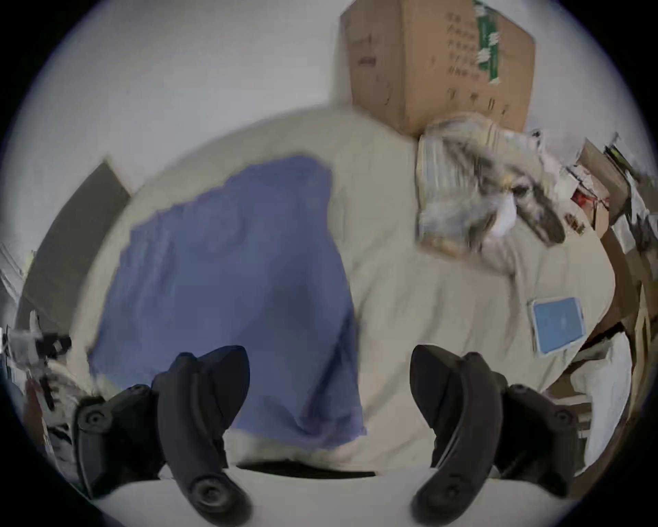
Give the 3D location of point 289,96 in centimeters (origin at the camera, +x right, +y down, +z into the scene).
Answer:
(-19.8, -83.2, 71.9)

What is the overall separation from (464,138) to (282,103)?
2.919 ft

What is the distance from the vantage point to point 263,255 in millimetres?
255

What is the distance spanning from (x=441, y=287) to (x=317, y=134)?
538 mm

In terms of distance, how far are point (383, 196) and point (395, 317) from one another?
0.198 meters

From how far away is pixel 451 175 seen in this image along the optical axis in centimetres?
27.5

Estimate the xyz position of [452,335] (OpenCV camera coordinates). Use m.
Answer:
(0.130, 0.075, 0.169)

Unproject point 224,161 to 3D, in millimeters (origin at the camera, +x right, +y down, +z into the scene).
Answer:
(-340, -333, 517)

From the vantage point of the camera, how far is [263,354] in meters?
0.194

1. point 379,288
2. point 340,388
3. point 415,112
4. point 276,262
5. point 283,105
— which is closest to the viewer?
point 340,388

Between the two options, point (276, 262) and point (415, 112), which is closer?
point (276, 262)

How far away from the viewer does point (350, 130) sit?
0.489m

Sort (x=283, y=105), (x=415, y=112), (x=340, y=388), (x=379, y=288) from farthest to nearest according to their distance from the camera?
(x=283, y=105) > (x=415, y=112) > (x=379, y=288) > (x=340, y=388)

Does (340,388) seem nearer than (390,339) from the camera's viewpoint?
Yes

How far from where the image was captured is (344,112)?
633 millimetres

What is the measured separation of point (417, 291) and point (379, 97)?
59.7 cm

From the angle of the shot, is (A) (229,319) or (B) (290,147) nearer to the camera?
(A) (229,319)

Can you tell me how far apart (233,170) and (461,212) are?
0.535m

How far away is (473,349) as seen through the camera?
155 mm

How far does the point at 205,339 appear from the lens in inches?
8.12

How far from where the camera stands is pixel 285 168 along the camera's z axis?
370 millimetres

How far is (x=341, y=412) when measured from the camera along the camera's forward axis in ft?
0.473

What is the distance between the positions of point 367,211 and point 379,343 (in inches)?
7.44
